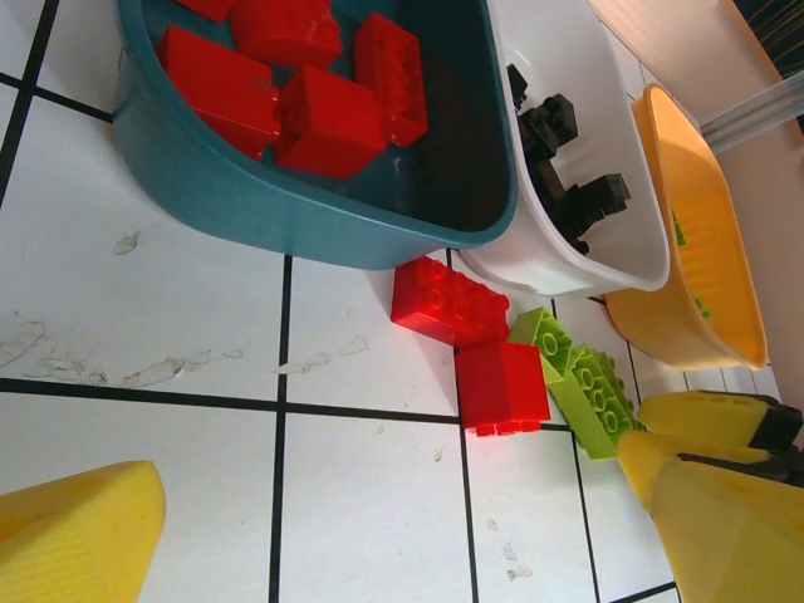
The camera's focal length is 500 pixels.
If a hook dragged the white plastic tray at [554, 40] horizontally until it reached the nearer side edge of the picture, would it move right or left?
right
If someone blew on the orange plastic tray at [662, 320] from the side facing away from the middle of the photo, which way would it drift in the image, right or left?
left
Seen through the front of a slide of this image, which side holds the red lego at [224, 87], left or right?
left
Which way should the white plastic tray at [554, 40] slide to reach the farther side edge of the photo, left or right?
left
